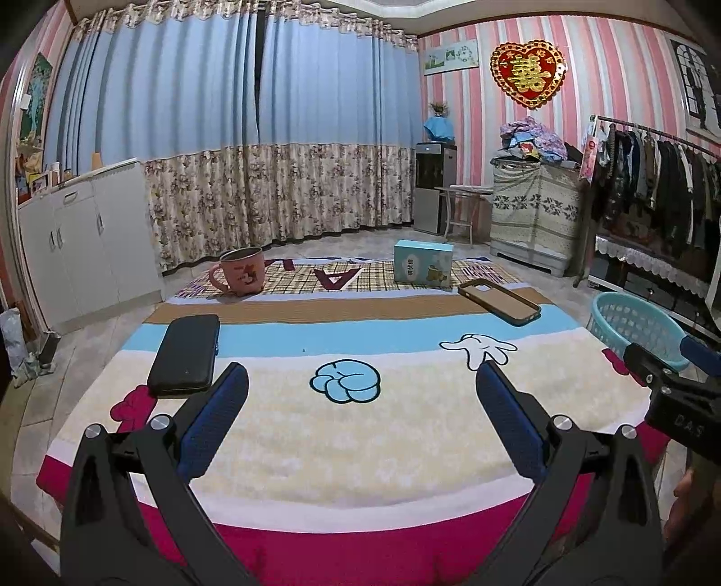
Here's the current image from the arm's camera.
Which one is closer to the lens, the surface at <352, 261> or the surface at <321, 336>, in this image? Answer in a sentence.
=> The surface at <321, 336> is in front.
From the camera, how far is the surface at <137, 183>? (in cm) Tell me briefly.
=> Roughly 118.4 centimeters.
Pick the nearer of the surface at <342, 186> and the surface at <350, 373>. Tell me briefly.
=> Closer: the surface at <350, 373>
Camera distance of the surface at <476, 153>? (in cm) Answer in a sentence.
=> I'd estimate 259.4 centimeters.
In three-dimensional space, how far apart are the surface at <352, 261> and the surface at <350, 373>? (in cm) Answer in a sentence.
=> It comes to 37.4 centimeters.
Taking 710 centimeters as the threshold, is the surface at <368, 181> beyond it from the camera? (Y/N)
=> N.
